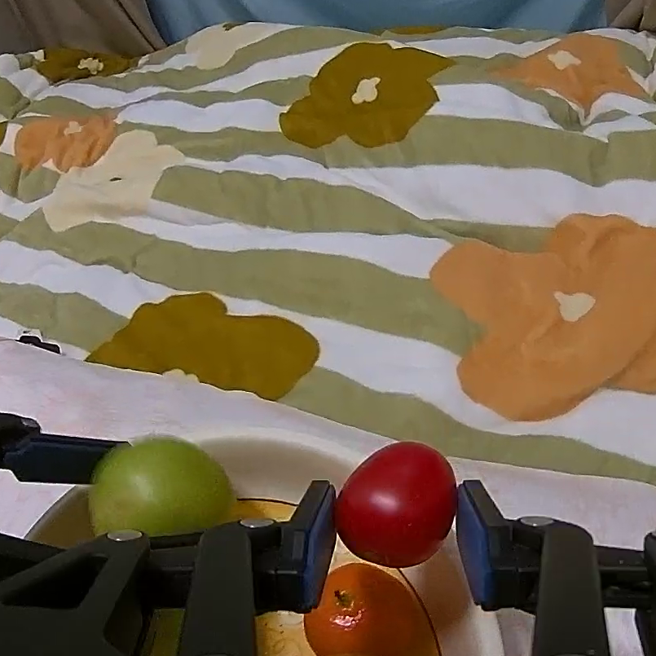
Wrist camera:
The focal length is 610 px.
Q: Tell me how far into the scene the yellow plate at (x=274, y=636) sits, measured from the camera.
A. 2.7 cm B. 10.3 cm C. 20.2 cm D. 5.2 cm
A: C
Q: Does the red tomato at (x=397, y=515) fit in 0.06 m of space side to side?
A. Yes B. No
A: A
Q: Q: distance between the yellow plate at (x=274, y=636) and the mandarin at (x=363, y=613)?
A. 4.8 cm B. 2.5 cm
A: A
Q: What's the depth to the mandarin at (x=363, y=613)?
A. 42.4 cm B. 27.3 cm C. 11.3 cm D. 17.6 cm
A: D
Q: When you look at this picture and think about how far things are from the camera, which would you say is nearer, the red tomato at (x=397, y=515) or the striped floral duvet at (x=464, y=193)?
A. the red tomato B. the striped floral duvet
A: A
